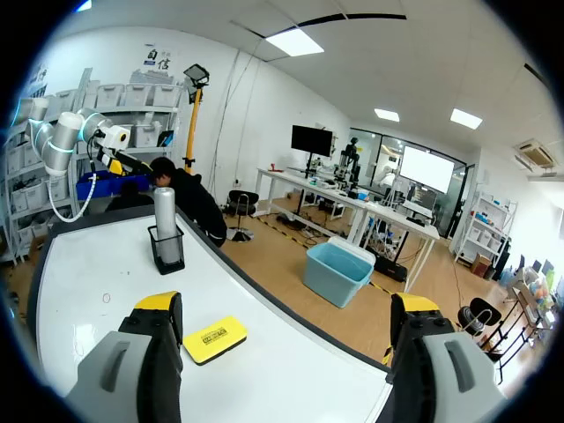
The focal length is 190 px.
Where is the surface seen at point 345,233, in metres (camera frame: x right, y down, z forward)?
(0.964, 0.297, 2.914)

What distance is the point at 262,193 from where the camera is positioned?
11.436 feet

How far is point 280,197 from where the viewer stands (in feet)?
13.241

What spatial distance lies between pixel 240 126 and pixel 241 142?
0.269 meters

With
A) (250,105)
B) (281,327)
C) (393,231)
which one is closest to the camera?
(281,327)

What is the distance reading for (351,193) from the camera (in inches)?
73.13

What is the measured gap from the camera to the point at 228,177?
9.433ft

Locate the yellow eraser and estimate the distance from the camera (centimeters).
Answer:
[214,339], 23.0 centimeters

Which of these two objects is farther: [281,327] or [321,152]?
[321,152]

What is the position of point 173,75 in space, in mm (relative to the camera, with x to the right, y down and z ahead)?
(-1380, -1706, 1446)

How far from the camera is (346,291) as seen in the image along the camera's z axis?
4.202 feet

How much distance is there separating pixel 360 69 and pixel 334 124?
8.066 ft

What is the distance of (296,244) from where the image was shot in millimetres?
2269

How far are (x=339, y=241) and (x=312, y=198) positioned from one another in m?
2.377

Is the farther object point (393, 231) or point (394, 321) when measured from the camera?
point (393, 231)

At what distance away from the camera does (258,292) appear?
1.303ft

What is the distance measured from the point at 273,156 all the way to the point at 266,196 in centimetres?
80.1

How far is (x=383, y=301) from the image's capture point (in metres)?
1.452
